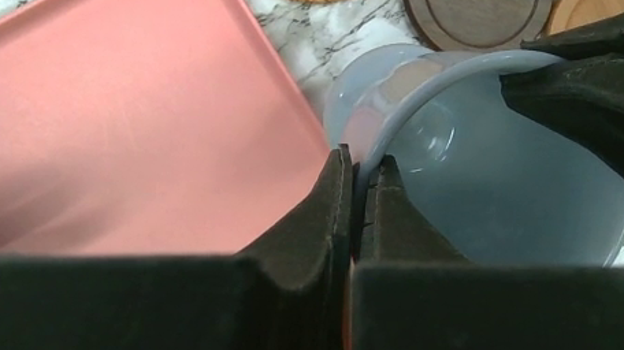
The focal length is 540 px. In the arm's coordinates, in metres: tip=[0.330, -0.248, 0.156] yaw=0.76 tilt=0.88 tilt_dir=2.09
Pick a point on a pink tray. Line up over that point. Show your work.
Pink tray: pixel (127, 115)
Spot straight below the gripper: (304, 130)
Gap right in the image ≈ -0.084 m
Gap up in the image ≈ 0.009 m
Image right, in the arm's axes = (cos(yaw), sin(yaw)) = (cos(0.76), sin(0.76)) = (0.725, 0.689)
Image up, in the arm's axes = (-sin(yaw), cos(yaw)) = (-0.689, 0.725)
Move = gap right × image right + gap up × image up = -0.084 × (0.725, 0.689) + 0.009 × (-0.689, 0.725) = (-0.067, -0.051) m
Goal = tip + move = (0.330, -0.248) + (-0.067, -0.051) = (0.263, -0.299) m
Length of the move = √((-0.067)² + (-0.051)²) = 0.084 m
Lined up to begin with (within 0.02 m)? 0.084 ≥ 0.02, so no
